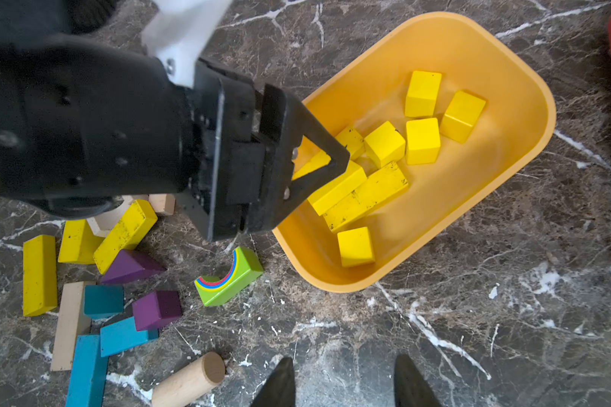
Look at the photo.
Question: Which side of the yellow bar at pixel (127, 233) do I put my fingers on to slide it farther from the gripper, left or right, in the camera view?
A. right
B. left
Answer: A.

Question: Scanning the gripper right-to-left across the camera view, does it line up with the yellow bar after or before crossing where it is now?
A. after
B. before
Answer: A.

